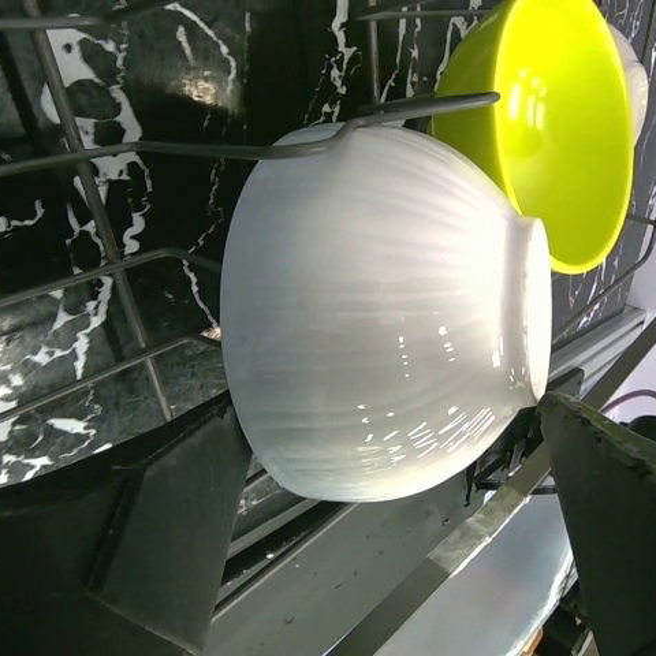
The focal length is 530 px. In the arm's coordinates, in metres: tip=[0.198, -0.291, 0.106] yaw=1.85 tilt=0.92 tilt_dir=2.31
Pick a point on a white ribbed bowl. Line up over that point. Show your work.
White ribbed bowl: pixel (386, 287)
Where the gripper would land: (209, 300)
Gap right in the image ≈ -0.015 m, after correcting for the viewing angle (in raw pixels, the point is right of the landing spot)
Gap up in the image ≈ 0.042 m
Image right, in the arm's axes = (cos(yaw), sin(yaw)) = (cos(1.85), sin(1.85)) = (-0.276, 0.961)
Image up, in the arm's axes = (-sin(yaw), cos(yaw)) = (-0.961, -0.276)
Move = gap right * image right + gap up * image up = -0.015 * (-0.276, 0.961) + 0.042 * (-0.961, -0.276) = (-0.036, -0.026) m
Target = tip + move = (0.198, -0.291) + (-0.036, -0.026) = (0.162, -0.317) m
Length of the move = sqrt((-0.036)^2 + (-0.026)^2) = 0.044 m
Already lined up (within 0.02 m)? 0.044 >= 0.02, so no
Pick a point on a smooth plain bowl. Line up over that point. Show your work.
Smooth plain bowl: pixel (552, 144)
Where the gripper would land: (209, 300)
Gap right in the image ≈ 0.160 m
Gap up in the image ≈ 0.045 m
Image right, in the arm's axes = (cos(yaw), sin(yaw)) = (cos(1.85), sin(1.85)) = (-0.276, 0.961)
Image up, in the arm's axes = (-sin(yaw), cos(yaw)) = (-0.961, -0.276)
Move = gap right * image right + gap up * image up = 0.160 * (-0.276, 0.961) + 0.045 * (-0.961, -0.276) = (-0.087, 0.141) m
Target = tip + move = (0.198, -0.291) + (-0.087, 0.141) = (0.111, -0.150) m
Length of the move = sqrt((-0.087)^2 + 0.141^2) = 0.166 m
Already lined up (within 0.02 m)? 0.166 >= 0.02, so no
